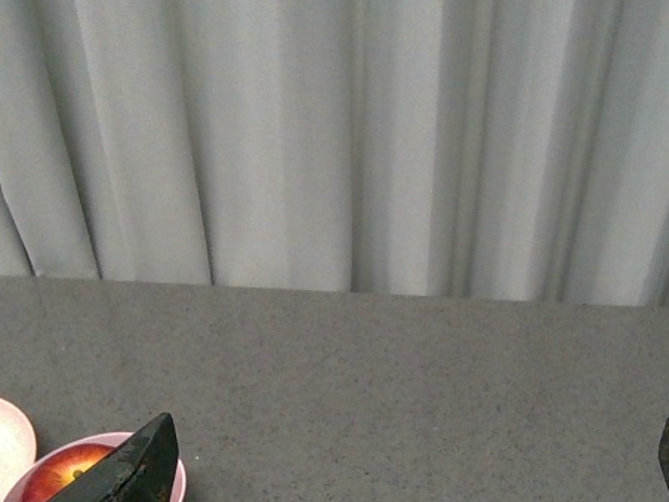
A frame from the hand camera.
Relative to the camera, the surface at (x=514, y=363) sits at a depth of 0.588m.
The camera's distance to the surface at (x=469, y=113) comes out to 0.655m.
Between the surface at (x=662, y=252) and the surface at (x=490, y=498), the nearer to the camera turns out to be the surface at (x=490, y=498).
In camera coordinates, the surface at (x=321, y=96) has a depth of 0.631m.
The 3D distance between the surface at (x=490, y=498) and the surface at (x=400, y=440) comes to 0.090m.
